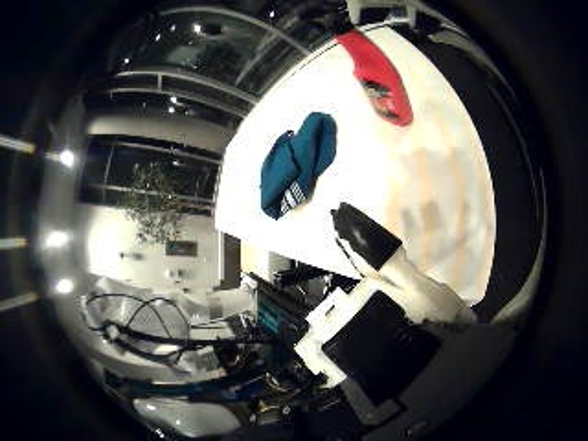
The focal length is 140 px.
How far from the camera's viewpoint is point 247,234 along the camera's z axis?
0.684 m

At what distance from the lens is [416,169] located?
0.644 ft

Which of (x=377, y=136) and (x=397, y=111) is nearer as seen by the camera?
(x=397, y=111)

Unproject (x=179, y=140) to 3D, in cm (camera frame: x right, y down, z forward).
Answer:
(-210.0, -143.5, 192.7)

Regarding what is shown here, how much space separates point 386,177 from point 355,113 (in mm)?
208

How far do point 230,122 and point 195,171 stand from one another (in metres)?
1.654

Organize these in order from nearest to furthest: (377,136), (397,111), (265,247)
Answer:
(397,111), (377,136), (265,247)

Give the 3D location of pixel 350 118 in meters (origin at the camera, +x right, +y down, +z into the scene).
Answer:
(0.158, -0.268, 0.310)

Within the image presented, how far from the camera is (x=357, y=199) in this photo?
289mm

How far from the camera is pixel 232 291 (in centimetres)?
44.7

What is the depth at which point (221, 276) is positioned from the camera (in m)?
3.189

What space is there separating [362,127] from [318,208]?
0.239 metres

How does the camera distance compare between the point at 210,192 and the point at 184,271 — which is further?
the point at 210,192

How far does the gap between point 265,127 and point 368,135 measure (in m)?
0.617

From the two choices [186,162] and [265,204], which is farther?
[186,162]

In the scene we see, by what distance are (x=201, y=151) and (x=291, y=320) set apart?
4.160m

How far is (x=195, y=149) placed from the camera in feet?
9.678

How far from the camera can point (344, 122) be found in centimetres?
32.4

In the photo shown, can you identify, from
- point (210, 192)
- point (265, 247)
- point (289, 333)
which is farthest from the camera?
point (210, 192)

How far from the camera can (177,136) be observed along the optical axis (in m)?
1.875

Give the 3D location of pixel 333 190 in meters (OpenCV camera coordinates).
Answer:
(0.106, -0.068, 0.339)

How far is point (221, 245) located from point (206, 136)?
2512mm

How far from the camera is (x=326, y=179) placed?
0.360 metres
